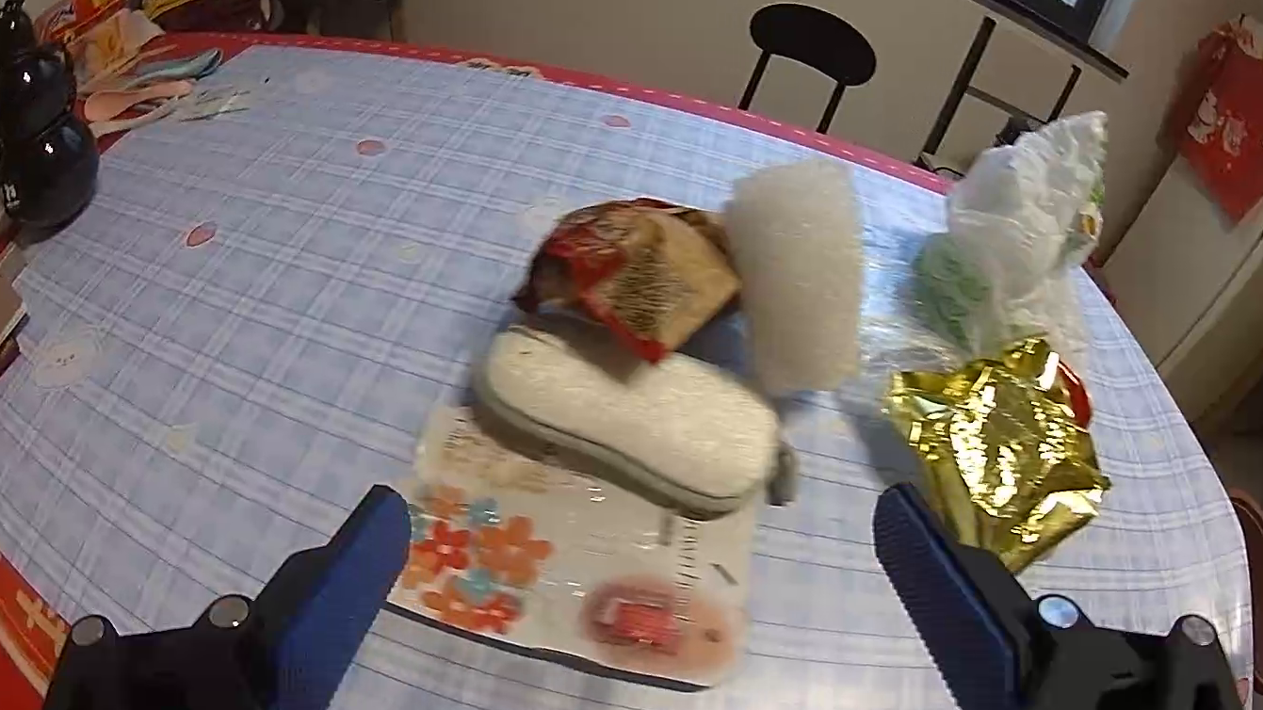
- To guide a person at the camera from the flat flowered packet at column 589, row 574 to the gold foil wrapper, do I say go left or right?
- Right
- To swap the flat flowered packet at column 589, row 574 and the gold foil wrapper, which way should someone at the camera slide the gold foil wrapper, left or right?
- Left
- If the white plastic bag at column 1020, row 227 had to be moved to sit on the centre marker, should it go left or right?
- Left
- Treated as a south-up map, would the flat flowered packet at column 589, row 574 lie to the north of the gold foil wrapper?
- Yes
